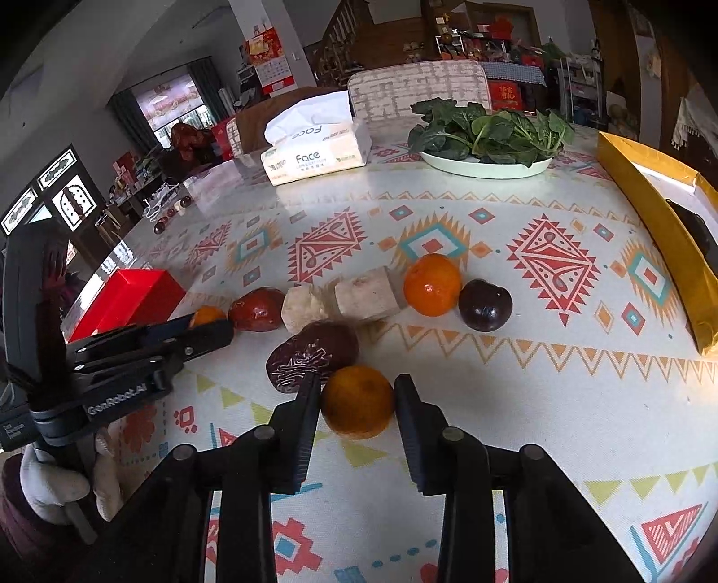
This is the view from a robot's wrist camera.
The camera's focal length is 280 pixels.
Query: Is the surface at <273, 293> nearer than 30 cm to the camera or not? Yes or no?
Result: Yes.
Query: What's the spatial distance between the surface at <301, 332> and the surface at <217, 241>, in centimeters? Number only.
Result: 24.1
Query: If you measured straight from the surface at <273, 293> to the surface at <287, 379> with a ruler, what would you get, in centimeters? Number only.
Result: 6.4
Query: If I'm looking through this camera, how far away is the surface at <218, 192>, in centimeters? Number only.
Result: 46.6
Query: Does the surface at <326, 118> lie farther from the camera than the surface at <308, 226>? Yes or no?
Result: Yes.
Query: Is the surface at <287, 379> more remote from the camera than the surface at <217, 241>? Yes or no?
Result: No.
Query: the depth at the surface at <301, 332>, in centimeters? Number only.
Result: 13.7
